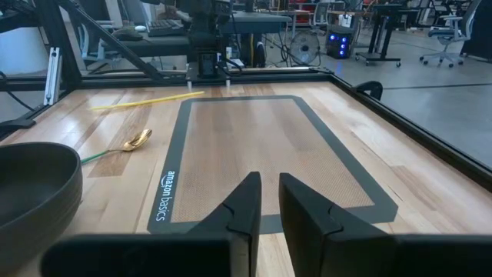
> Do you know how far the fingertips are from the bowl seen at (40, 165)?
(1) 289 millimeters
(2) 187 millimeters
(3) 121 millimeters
(1) 289 millimeters
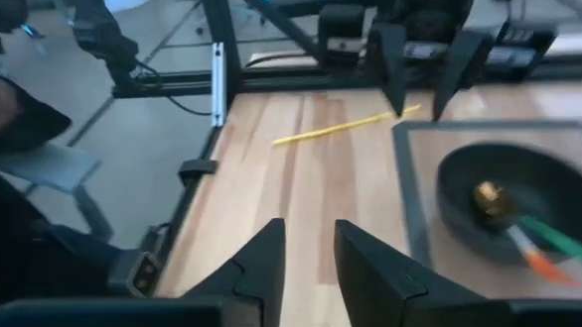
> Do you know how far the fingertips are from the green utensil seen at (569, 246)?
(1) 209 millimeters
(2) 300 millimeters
(2) 300 millimeters
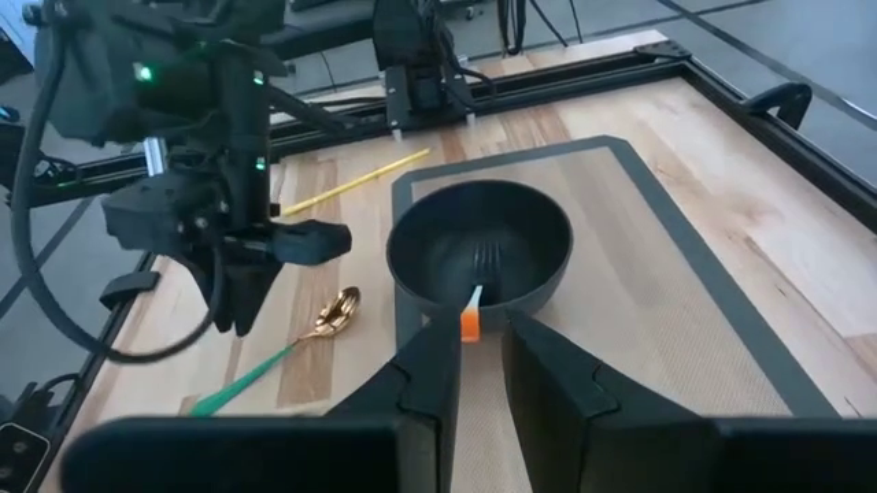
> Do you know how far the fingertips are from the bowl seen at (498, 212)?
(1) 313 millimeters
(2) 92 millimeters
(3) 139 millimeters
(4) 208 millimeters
(1) 313 millimeters
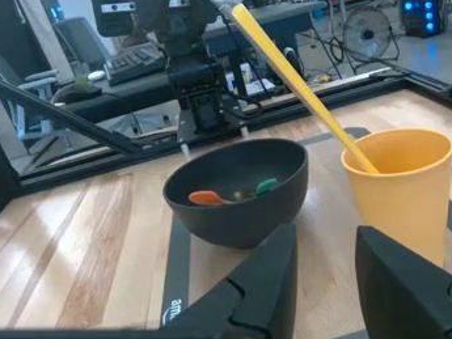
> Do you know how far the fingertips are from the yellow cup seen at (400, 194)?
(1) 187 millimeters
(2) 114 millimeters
(1) 187 millimeters
